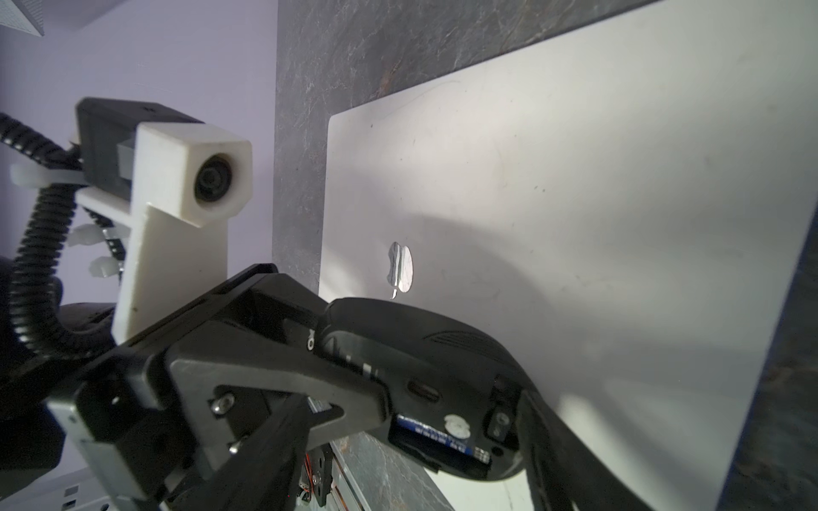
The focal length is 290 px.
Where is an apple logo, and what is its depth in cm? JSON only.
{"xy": [401, 269], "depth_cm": 18.6}
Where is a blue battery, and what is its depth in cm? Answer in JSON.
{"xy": [431, 433], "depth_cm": 10.8}
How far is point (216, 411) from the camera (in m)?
0.104
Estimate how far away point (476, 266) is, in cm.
13.4
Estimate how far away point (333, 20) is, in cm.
30.9
